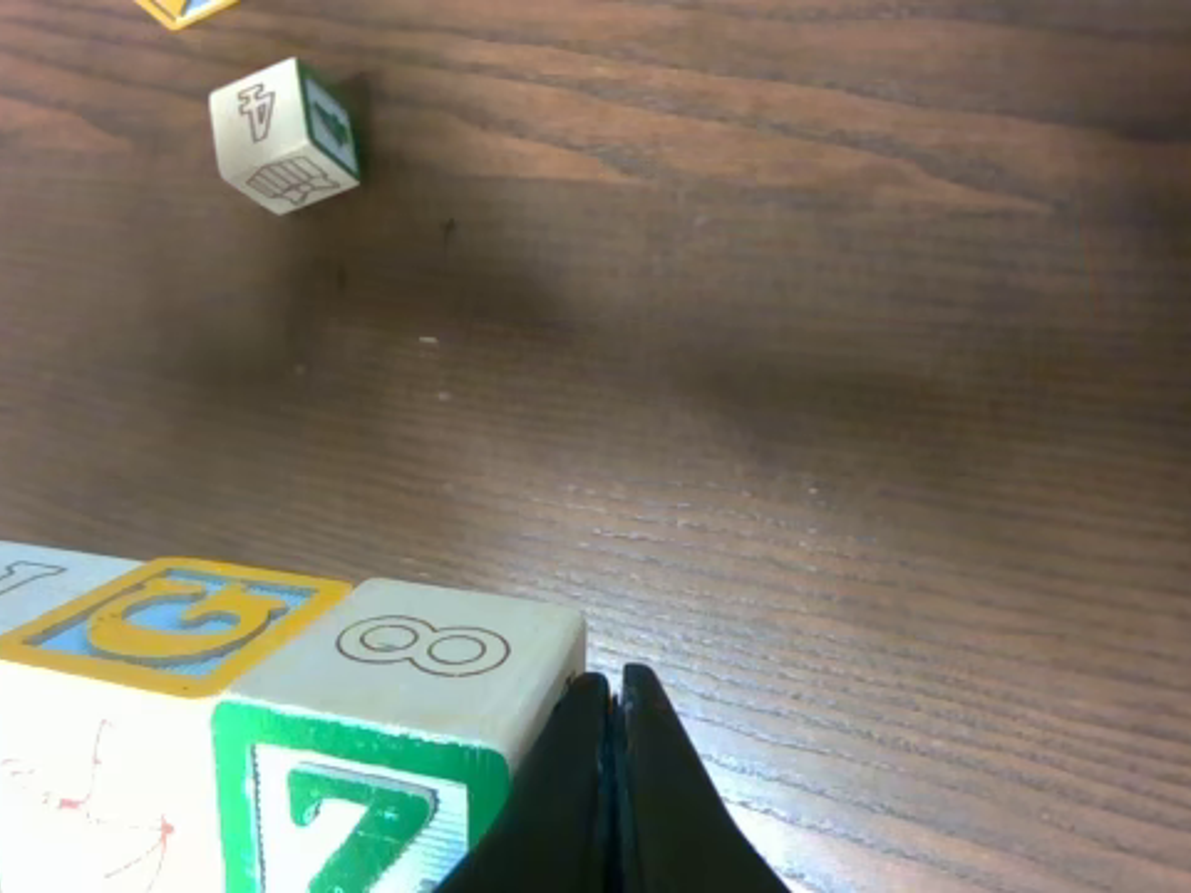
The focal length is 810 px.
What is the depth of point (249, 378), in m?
0.252
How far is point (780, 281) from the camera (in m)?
0.214
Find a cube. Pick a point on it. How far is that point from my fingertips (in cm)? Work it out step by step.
Where the fingertips would meet: pixel (589, 738), depth ≈ 9.5 cm
Cube: pixel (281, 120), depth ≈ 22.5 cm
Ahead = object depth - fingertip depth = 22.5 - 9.5 = 13.0 cm
Right of the fingertips ≈ -8.7 cm
Down from the fingertips ≈ -12.6 cm
Total distance = sqrt(ahead^2 + right^2 + down^2) = sqrt(13.0^2 + (-8.7)^2 + (-12.6)^2) = 20.1 cm
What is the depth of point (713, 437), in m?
0.212
